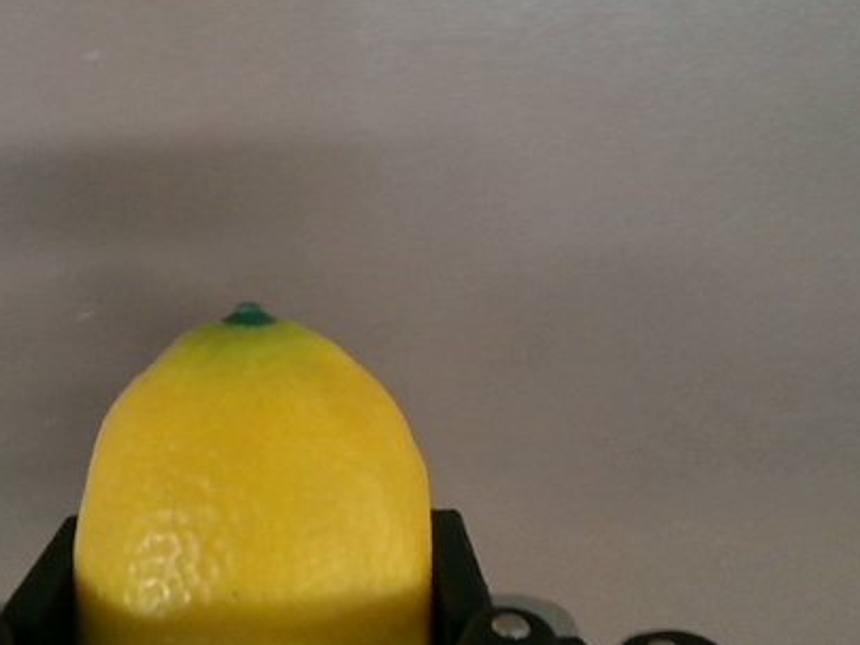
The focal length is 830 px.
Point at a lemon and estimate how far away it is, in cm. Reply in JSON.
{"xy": [252, 541], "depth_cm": 11.2}
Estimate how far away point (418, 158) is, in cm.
25.2
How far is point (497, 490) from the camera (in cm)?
27.4
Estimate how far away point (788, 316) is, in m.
0.256
